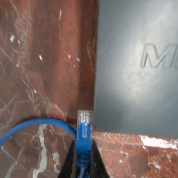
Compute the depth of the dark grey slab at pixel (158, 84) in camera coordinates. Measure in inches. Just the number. 2.4
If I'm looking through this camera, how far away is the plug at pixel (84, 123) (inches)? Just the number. 3.0
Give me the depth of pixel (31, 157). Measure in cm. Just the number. 12.3
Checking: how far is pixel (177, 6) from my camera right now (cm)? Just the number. 5.0
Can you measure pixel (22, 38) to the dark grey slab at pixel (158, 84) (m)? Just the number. 0.103
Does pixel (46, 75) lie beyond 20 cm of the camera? no
